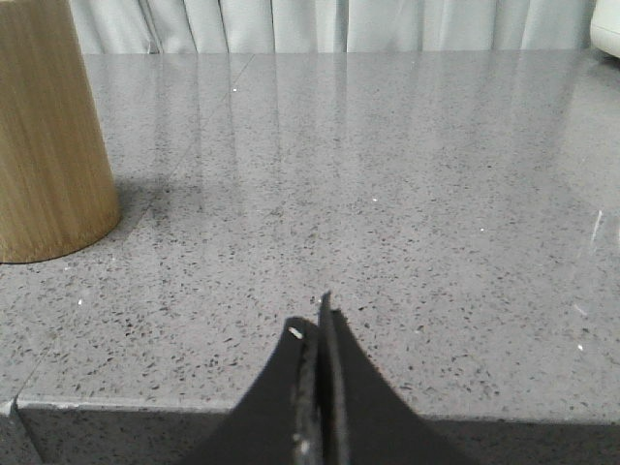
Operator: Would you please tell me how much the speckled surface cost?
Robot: I'm sorry, but the photo can't show what it cost.
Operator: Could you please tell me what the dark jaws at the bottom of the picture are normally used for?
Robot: Gripping and picking up objects.
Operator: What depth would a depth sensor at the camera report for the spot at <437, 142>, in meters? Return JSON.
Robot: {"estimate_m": 0.399}
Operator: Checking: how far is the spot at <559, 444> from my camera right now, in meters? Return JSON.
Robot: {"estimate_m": 0.173}
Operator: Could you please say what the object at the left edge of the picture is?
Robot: A tan, wood-like, rounded container or holder.
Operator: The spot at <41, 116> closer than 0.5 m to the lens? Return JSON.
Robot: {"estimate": true}
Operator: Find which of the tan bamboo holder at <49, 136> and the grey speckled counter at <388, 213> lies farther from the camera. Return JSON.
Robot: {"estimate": "grey speckled counter"}
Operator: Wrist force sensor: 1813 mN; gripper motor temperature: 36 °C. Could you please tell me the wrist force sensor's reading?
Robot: 1813 mN.
